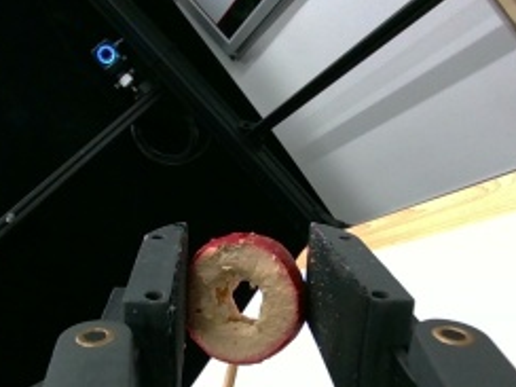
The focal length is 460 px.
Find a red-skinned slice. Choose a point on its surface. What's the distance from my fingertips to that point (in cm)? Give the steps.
Where the fingertips would meet: pixel (248, 271), depth ≈ 11.2 cm
Red-skinned slice: pixel (242, 256), depth ≈ 11.1 cm
Forward = object depth - fingertip depth = 11.1 - 11.2 = -0.1 cm
Right of the fingertips ≈ -0.2 cm
Down from the fingertips ≈ -0.4 cm
Total distance = √(forward² + right² + down²) = √((-0.1)² + (-0.2)² + (-0.4)²) = 0.5 cm
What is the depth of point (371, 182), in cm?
173.9
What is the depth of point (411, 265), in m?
0.415
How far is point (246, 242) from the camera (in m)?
0.112
